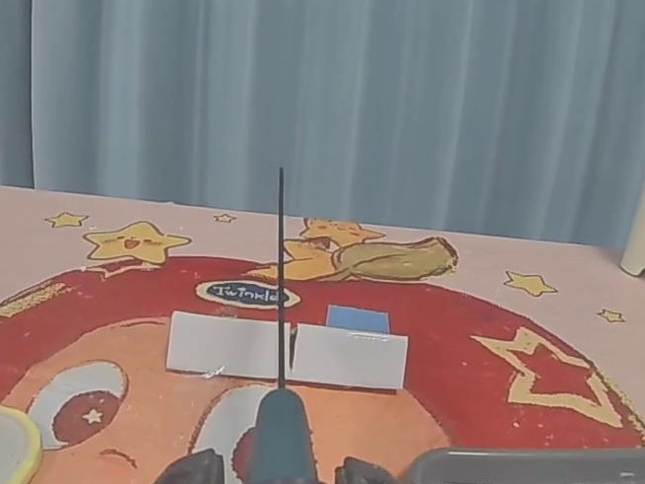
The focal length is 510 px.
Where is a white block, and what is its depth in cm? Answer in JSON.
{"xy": [327, 356], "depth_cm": 24.0}
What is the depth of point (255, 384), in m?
0.239
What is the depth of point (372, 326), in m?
0.300
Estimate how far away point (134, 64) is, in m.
0.935
